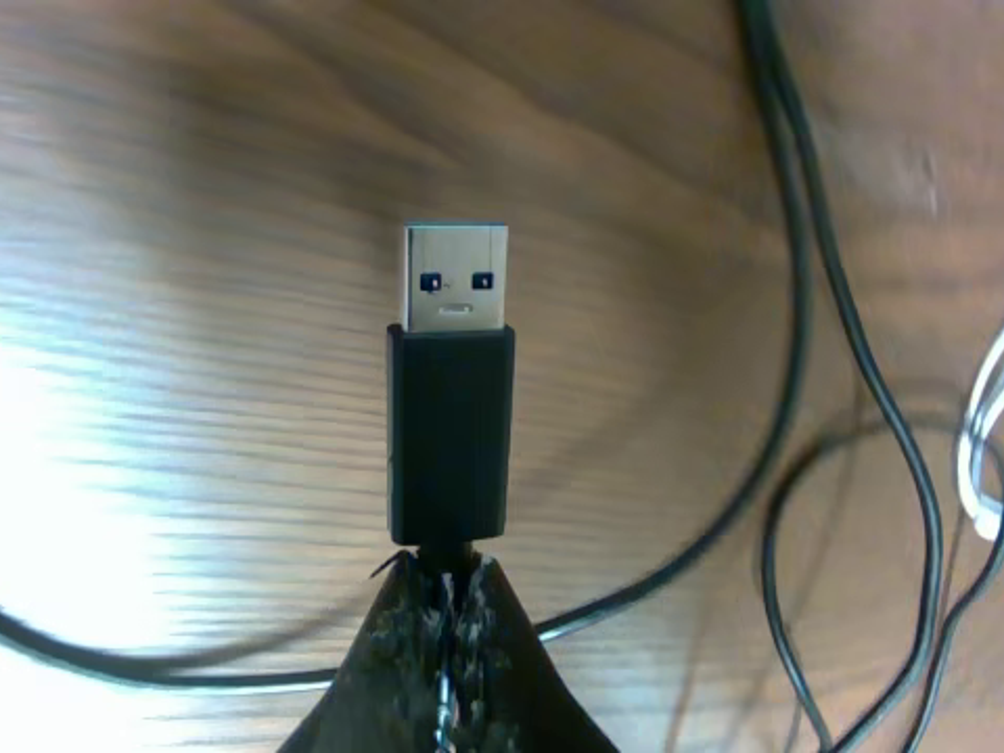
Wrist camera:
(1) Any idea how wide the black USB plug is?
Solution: 0.016 m.
